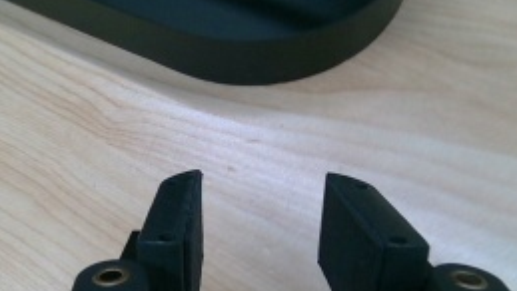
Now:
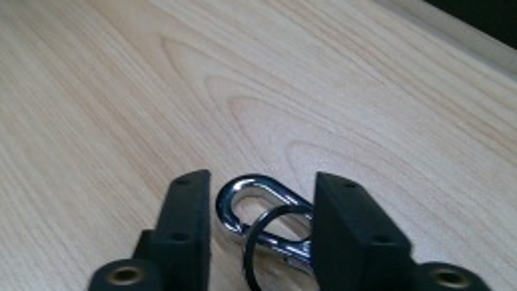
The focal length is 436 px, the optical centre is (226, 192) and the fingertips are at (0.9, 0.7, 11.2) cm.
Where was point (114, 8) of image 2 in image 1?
out of view
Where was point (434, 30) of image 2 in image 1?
[37, 35]
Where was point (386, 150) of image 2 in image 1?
out of view
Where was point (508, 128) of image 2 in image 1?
[78, 99]
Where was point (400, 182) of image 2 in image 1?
[7, 161]
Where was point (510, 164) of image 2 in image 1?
[77, 125]
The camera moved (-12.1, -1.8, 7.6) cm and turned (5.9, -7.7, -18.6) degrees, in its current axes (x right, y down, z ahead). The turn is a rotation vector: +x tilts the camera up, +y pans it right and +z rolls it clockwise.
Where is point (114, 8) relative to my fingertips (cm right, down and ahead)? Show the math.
In image 1: out of view, so can't triangulate
Estimated depth ≈ 19.2 cm
Right of the camera = (x - centre x) * depth / focal length = (114 - 226) * 19.2 / 436 = -4.9 cm
Down from the camera = (y - centre y) * depth / focal length = (8 - 192) * 19.2 / 436 = -8.1 cm
From the fingertips = (right, down, depth) - fingertips = (-4.9, -8.1, 19.2) - (0.9, 0.7, 11.2) = (-5.8, -8.8, 8.0) cm
Between the fingers? no
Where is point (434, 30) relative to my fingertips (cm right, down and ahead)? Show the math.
In image 1: (37, 35)
Lens distortion: small
Without the rotation = (37, 35) rotated by (-5.9, 7.7, 18.6) degrees = (155, 50)
Shift in x = 155 - 434 = -279 px
Pixels from centre = 155 - 226 = -71 px
Depth = (focal length * move right - pixels from centre * move ahead) / shift = (436 * (-12.1) - (-71) * 7.6) / (-279) = (-5275.6 - (-539.6)) / (-279) = -4736 / (-279) = 17.0 cm
Right of the camera = (x - centre x) * depth / focal length = (434 - 226) * 17.0 / 436 = 8.1 cm
Down from the camera = (y - centre y) * depth / focal length = (30 - 192) * 17.0 / 436 = -6.3 cm
From the fingertips = (right, down, depth) - fingertips = (8.1, -6.3, 17.0) - (0.9, 0.7, 11.2) = (7.2, -7.0, 5.8) cm
Between the fingers? no
